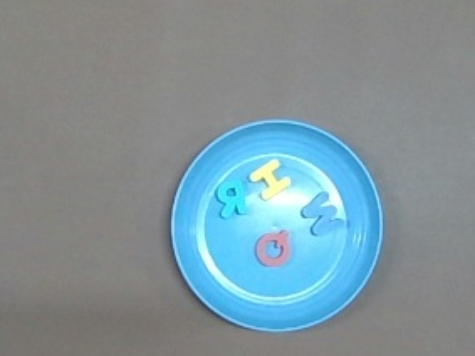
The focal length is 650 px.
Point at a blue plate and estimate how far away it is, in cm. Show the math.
Position in the image: (264, 303)
Opposite edges: (170, 225), (383, 225)
Span in pixels = 383 - 170 = 213 px
Actual span ≈ 20.1 cm
Distance from the camera = focal length · actual span / span in pixels = 650 · 20.1 / 213 = 61.3 cm
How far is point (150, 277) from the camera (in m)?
0.635
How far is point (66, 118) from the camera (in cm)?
62.7
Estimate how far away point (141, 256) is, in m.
0.634
